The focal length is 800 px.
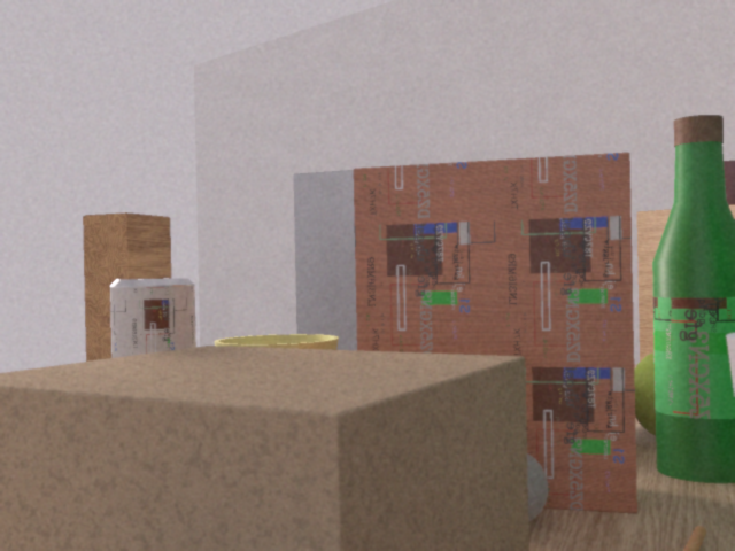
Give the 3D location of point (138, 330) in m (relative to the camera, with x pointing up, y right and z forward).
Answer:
(-0.034, -0.142, 0.497)

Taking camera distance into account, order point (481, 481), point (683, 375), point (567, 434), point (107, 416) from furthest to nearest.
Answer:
point (683, 375) > point (567, 434) > point (481, 481) > point (107, 416)

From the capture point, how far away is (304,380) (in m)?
0.309

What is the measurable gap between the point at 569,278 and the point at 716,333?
11.9 centimetres

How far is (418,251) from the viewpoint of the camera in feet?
1.546

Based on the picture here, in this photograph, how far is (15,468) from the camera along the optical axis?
1.007ft

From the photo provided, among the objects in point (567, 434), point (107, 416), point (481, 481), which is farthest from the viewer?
point (567, 434)

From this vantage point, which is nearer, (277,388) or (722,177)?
(277,388)

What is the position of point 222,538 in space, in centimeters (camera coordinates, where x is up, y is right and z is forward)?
(-8.4, -4.6, 25.6)

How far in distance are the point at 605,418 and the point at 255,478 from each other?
0.838ft

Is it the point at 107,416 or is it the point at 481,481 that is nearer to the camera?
the point at 107,416

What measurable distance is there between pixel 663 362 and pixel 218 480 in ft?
1.162

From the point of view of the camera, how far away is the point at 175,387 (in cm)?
29.7

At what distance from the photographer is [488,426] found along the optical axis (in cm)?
33.7

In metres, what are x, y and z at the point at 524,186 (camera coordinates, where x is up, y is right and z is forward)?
(0.050, 0.089, 0.454)

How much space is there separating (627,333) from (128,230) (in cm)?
179.6

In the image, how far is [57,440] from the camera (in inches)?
11.60

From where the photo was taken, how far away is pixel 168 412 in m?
0.267

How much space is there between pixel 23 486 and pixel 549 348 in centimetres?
27.7

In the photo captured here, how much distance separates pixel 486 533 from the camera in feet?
1.091

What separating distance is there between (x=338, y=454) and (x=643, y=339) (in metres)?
1.410

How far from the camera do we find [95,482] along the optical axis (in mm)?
285

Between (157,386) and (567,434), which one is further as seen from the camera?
(567,434)
